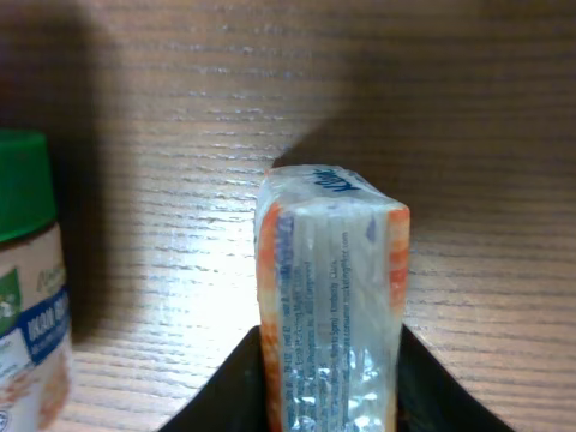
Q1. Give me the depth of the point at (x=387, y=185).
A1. 11.4 cm

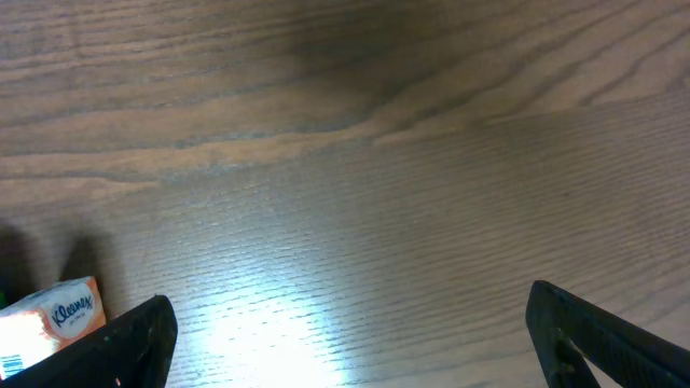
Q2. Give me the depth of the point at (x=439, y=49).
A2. 22.6 cm

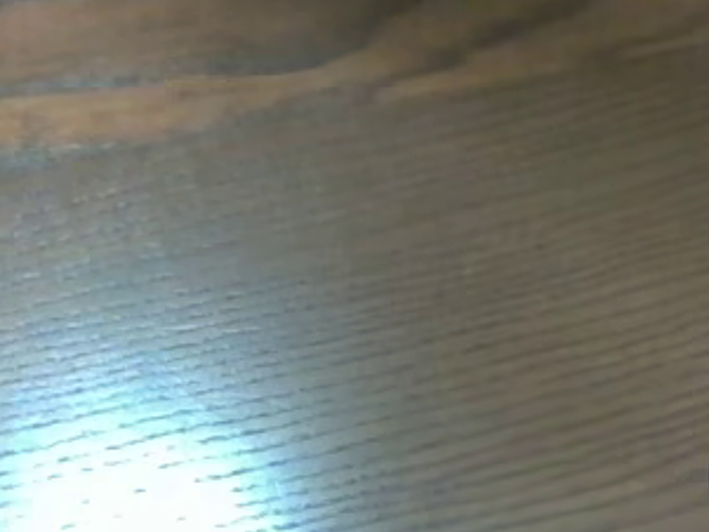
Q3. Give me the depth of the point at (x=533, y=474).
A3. 25.2 cm

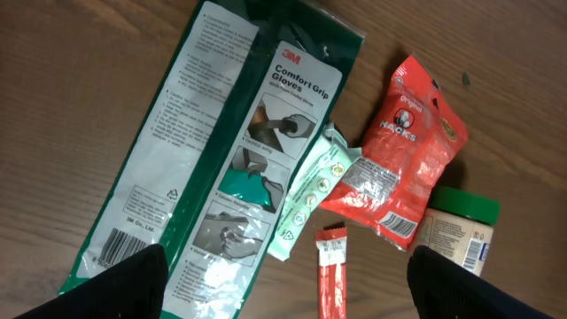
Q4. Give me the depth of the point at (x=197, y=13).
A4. 23.2 cm

